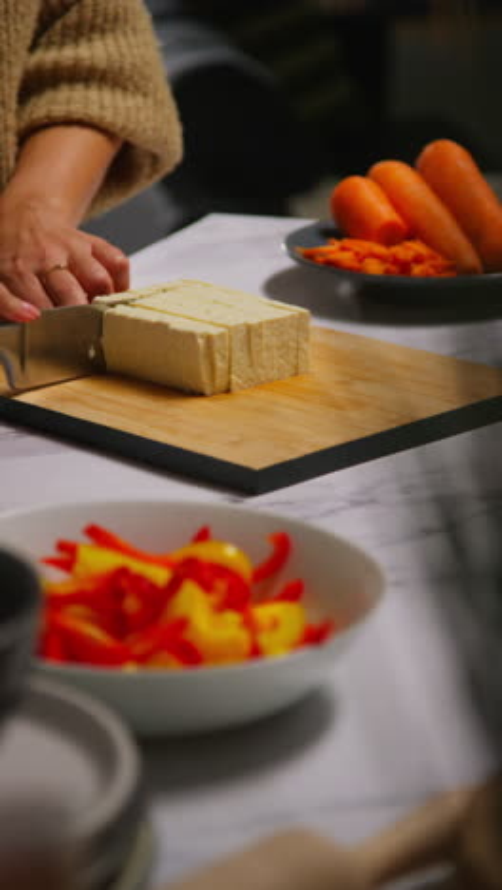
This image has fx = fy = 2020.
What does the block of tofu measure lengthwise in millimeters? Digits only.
135
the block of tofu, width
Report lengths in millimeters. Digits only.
71
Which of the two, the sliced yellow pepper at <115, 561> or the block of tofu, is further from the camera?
block of tofu
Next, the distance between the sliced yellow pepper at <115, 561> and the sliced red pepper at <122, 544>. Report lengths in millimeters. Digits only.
34
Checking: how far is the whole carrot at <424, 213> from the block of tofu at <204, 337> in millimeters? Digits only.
358
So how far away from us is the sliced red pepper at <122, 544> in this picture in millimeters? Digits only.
985
